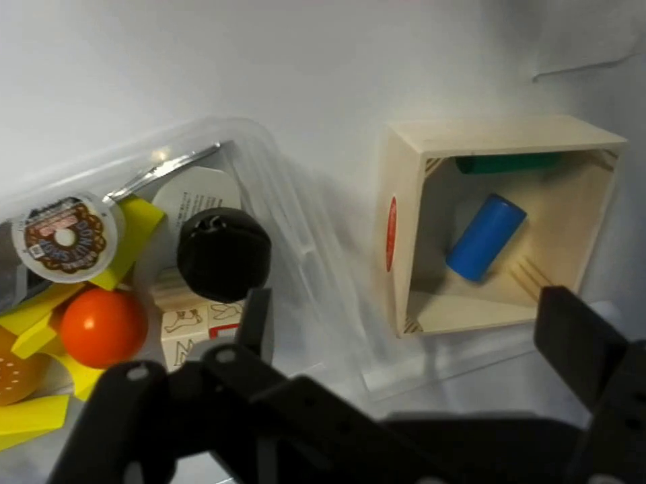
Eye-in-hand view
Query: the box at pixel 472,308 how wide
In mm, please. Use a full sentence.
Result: The width across the box at pixel 472,308 works out to 146 millimetres.
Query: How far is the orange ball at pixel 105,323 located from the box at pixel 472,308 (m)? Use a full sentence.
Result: The real-world distance between the orange ball at pixel 105,323 and the box at pixel 472,308 is approximately 0.255 metres.
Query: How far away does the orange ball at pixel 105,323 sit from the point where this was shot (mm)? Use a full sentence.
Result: Looking through the camera, the orange ball at pixel 105,323 is about 308 millimetres away.
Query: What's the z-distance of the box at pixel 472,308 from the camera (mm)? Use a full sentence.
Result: From the lens, the box at pixel 472,308 is about 368 millimetres away.
